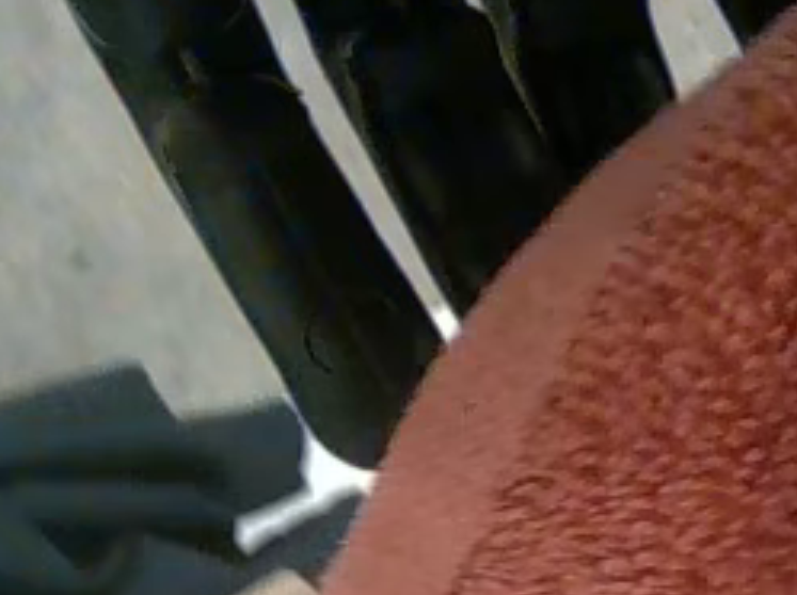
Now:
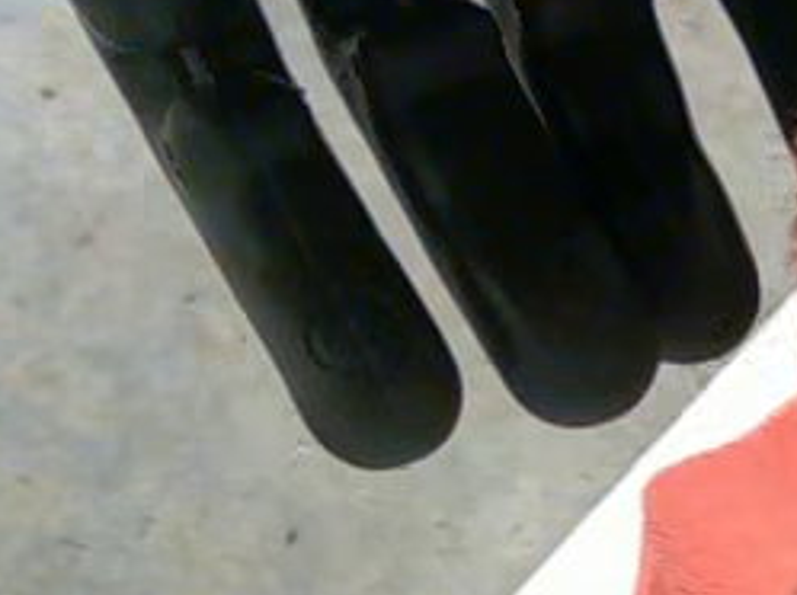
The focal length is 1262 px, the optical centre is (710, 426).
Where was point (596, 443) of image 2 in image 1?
hidden
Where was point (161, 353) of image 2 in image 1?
out of view
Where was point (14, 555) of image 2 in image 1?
out of view
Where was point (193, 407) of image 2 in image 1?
[8, 95]
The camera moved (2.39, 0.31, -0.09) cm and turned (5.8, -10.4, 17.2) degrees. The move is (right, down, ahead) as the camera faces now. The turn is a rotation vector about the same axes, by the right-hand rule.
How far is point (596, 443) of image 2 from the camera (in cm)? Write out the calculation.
In image 1: hidden, so can't triangulate
Depth: about 65.2 cm
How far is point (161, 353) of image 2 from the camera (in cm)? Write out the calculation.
In image 1: out of view, so can't triangulate
Depth: about 58.3 cm
